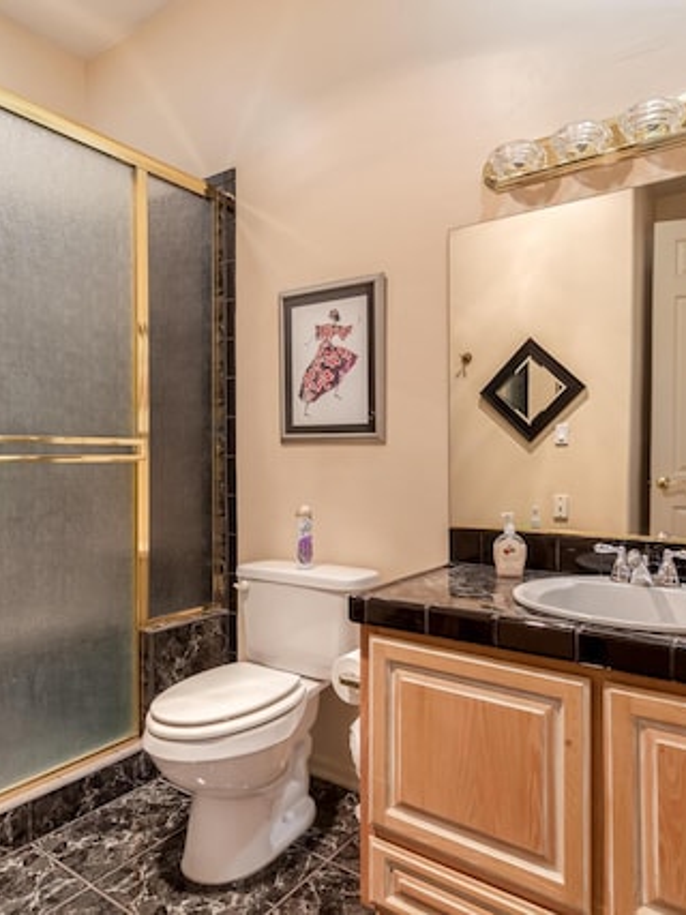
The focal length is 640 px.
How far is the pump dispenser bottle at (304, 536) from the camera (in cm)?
221.3
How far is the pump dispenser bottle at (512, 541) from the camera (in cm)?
172.4
